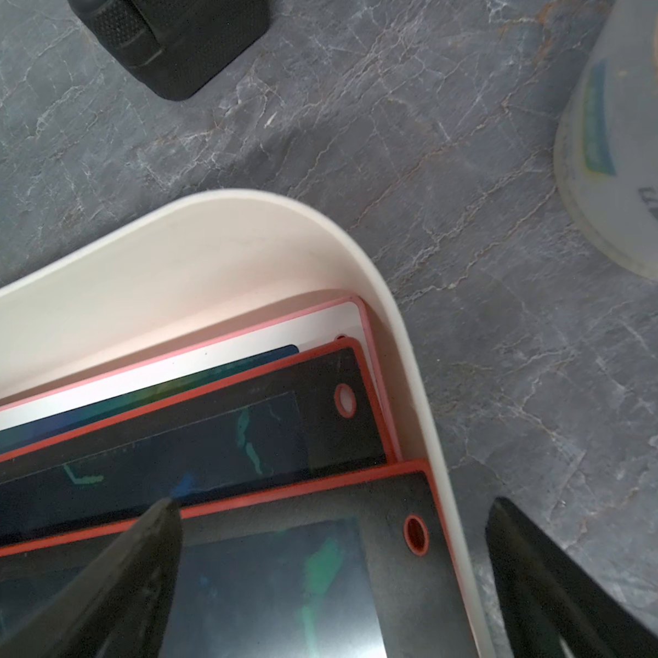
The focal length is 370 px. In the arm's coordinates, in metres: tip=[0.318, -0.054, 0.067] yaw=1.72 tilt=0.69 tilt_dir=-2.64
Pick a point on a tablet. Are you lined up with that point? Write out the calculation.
Tablet: at (287, 423)
Spot straight below the gripper: (361, 500)
Gap right in the image ≈ -0.030 m
Gap up in the image ≈ 0.022 m
Image right, in the arm's axes = (cos(yaw), sin(yaw)) = (cos(1.72), sin(1.72)) = (-0.149, 0.989)
Image up, in the arm's axes = (-sin(yaw), cos(yaw)) = (-0.989, -0.149)
Move = gap right × image right + gap up × image up = -0.030 × (-0.149, 0.989) + 0.022 × (-0.989, -0.149) = (-0.017, -0.033) m
New position = tip + move = (0.318, -0.054) + (-0.017, -0.033) = (0.301, -0.087) m
Distance to move = √((-0.017)² + (-0.033)²) = 0.037 m
Lined up (within 0.02 m)? 0.037 ≥ 0.02, so no
